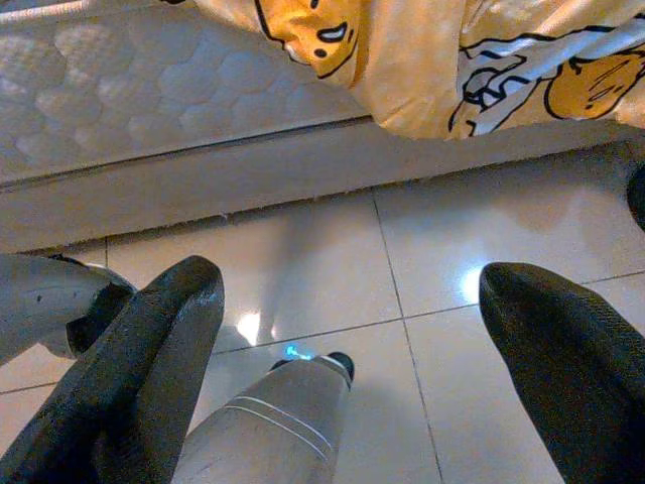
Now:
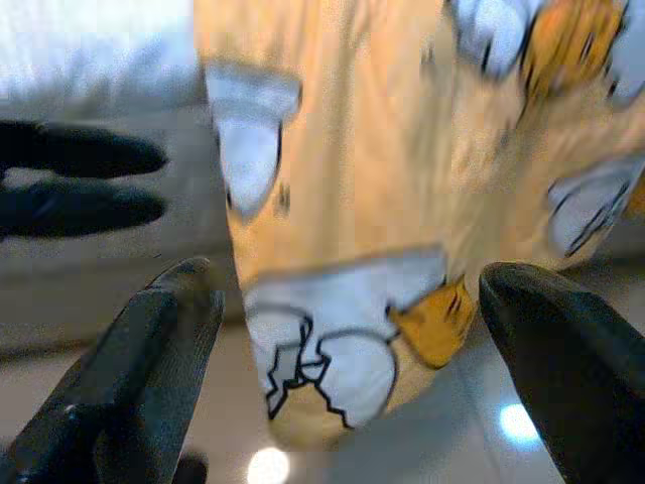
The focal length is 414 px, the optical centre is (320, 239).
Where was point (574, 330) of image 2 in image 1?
on the gripper
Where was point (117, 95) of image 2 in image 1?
out of view
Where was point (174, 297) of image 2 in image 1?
on the gripper
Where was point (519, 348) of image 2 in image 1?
on the gripper
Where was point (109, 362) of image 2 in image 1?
on the gripper
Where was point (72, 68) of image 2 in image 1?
out of view
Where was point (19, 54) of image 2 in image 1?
out of view
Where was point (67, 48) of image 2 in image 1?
out of view
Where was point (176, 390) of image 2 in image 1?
on the gripper
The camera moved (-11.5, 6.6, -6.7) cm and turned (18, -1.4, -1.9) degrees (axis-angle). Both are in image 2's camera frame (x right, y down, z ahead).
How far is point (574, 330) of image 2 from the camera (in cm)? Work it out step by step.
Match in image 1: it moves with the camera, so can't triangulate
Depth ≈ 7.0 cm
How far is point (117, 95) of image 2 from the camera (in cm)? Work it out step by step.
Match in image 1: out of view, so can't triangulate
Depth ≈ 44.6 cm
